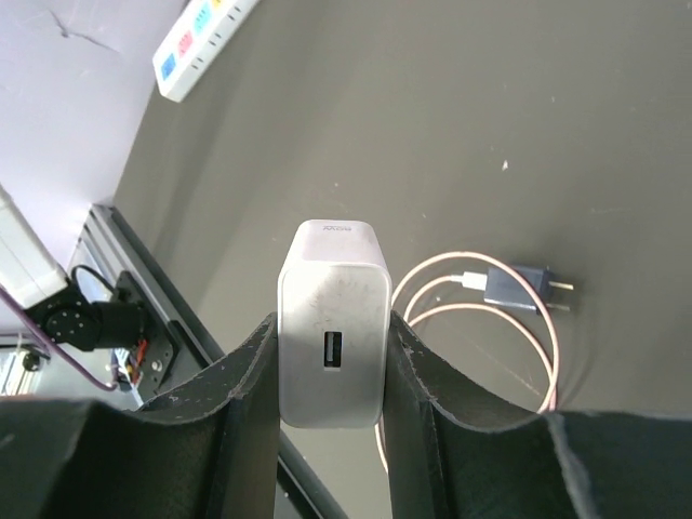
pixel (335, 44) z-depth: 16.5 in
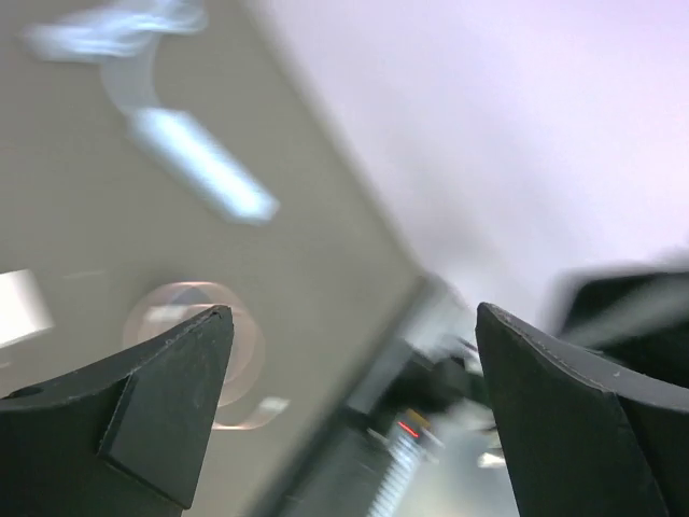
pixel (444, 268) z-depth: 35.2 in
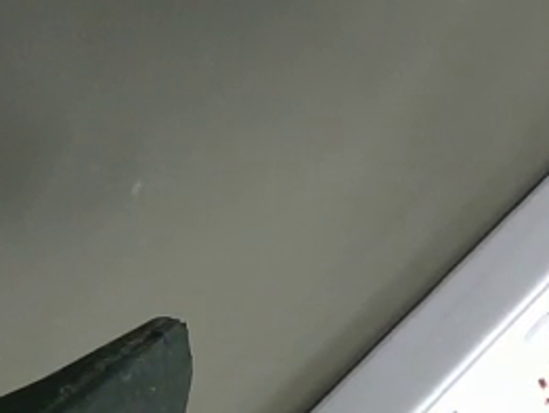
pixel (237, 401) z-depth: 9.0 in
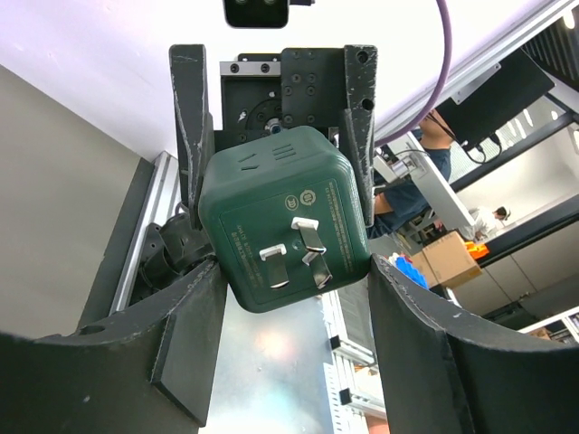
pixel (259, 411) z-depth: 22.3 in
